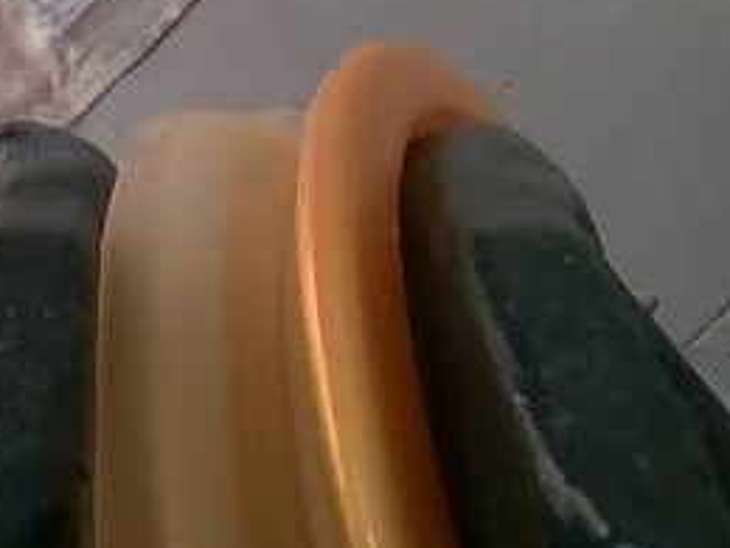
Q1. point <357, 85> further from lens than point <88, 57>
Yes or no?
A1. No.

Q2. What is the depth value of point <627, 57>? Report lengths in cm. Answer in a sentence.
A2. The camera is separated from point <627, 57> by 65.6 cm.

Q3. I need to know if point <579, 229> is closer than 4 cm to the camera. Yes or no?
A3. No.

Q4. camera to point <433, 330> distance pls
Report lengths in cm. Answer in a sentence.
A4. Relative to the camera, point <433, 330> sits at a depth of 7.5 cm.

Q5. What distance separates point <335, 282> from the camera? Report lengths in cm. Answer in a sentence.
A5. In camera coordinates, point <335, 282> has a depth of 7.7 cm.

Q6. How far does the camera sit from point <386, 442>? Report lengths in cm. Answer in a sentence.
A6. The z-distance from the camera to point <386, 442> is 7.1 cm.

